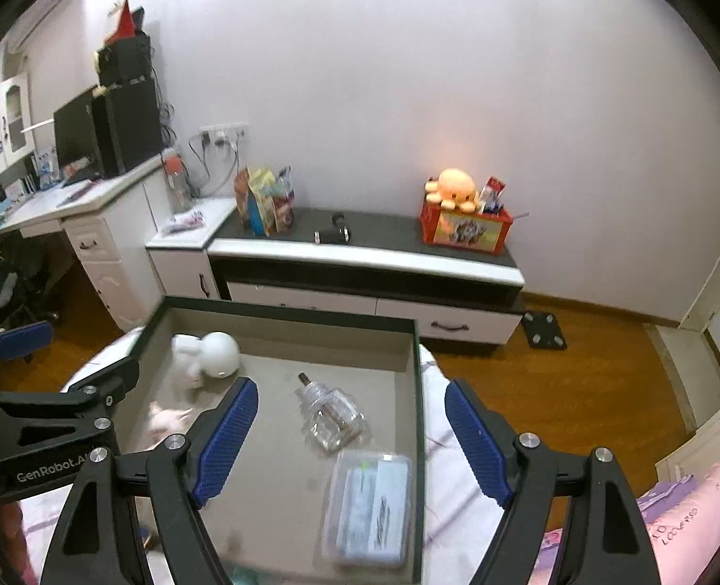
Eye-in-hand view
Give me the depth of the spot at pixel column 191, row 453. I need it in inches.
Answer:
Roughly 2.5 in.
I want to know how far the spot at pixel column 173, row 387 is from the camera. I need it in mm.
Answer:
The depth is 253 mm.
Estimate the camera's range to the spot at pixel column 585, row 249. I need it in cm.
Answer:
Close to 122.4 cm.
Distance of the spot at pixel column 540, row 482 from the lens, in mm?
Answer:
Estimated at 52 mm.
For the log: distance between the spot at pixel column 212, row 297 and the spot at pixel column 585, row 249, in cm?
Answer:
Best guess: 184.1 cm.
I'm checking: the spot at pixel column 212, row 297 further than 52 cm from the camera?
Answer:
yes
